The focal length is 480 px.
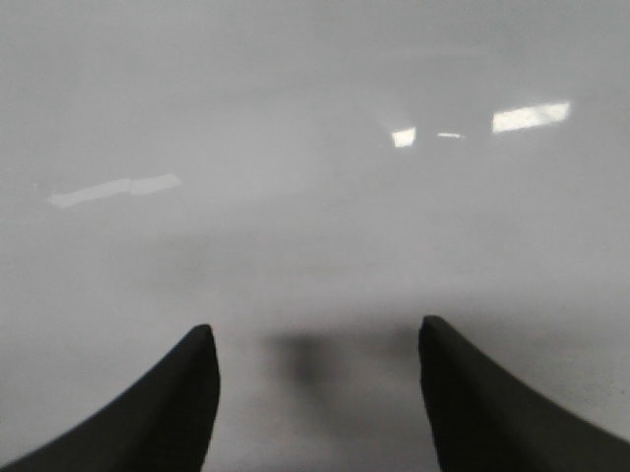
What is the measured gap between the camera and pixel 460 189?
0.477 feet

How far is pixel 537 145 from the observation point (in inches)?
5.41

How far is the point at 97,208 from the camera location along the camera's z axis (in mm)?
181

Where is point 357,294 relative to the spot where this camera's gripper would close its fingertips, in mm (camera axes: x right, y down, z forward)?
(13, -8, 46)

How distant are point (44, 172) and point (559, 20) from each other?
178 millimetres

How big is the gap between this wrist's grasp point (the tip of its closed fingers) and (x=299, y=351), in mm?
62

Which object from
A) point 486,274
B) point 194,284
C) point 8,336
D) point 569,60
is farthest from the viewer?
point 8,336

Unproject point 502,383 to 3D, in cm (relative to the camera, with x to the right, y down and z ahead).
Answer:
(3.2, 2.7, 8.3)

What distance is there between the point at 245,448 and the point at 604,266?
0.483 feet

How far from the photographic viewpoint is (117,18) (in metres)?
0.16

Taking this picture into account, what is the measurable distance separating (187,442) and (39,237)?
0.14m

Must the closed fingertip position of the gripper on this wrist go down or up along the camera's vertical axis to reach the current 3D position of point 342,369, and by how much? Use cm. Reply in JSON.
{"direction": "down", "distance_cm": 2.0}

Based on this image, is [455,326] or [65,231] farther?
[65,231]

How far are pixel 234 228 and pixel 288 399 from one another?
0.07 m

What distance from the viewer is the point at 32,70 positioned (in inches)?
6.73

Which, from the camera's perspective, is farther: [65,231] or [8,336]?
[8,336]

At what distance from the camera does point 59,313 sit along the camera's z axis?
0.20 meters

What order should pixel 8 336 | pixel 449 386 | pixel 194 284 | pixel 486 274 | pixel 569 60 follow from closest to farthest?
1. pixel 449 386
2. pixel 569 60
3. pixel 486 274
4. pixel 194 284
5. pixel 8 336

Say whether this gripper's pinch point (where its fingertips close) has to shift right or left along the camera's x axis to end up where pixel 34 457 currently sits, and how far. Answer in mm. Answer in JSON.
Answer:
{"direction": "left", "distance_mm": 39}

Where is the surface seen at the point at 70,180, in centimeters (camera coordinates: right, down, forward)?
(-9.2, -1.7, 18.1)

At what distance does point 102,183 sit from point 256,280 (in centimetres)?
6.7

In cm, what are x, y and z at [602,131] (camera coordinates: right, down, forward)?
(7.7, -2.6, 13.3)

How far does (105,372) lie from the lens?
0.21 m

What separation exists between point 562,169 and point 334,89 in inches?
2.75

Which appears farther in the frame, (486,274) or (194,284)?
(194,284)

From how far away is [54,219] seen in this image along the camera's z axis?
0.617ft

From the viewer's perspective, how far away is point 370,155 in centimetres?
14.9
